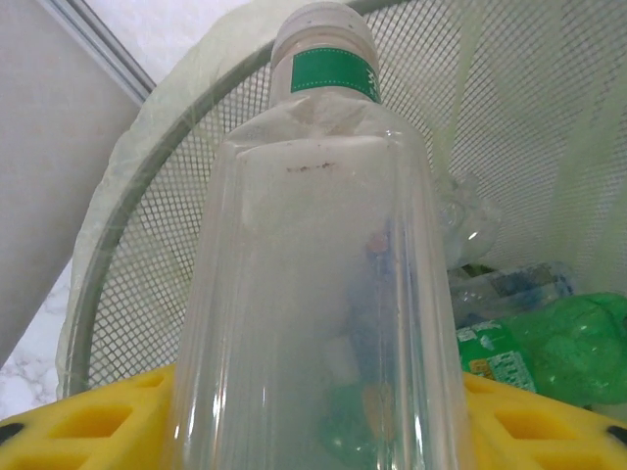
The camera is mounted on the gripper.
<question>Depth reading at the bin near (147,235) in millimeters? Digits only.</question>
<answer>177</answer>
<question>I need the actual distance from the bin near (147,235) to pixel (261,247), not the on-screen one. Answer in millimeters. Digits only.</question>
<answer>121</answer>
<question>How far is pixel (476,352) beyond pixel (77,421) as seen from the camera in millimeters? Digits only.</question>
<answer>150</answer>
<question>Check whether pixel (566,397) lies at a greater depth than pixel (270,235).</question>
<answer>yep</answer>
